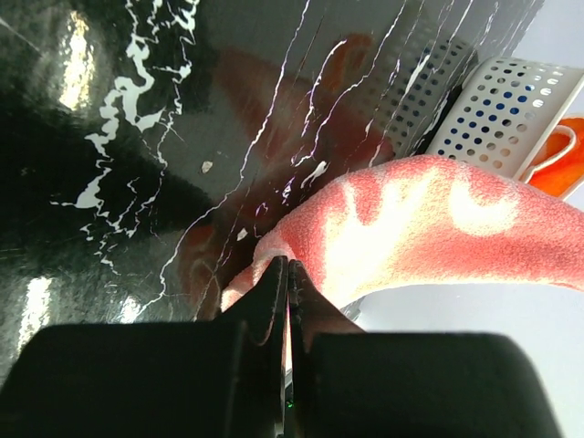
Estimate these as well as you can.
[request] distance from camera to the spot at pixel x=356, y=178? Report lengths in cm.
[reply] 18.8 cm.
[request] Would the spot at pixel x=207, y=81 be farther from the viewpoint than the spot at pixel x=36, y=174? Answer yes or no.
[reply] Yes.
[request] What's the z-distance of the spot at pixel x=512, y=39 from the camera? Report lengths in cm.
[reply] 44.0 cm.
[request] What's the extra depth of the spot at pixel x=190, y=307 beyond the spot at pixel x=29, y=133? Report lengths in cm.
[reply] 8.7 cm.
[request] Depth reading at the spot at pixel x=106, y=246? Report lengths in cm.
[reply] 9.7 cm.
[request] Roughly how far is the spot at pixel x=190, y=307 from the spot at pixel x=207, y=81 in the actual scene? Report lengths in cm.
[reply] 9.8 cm.
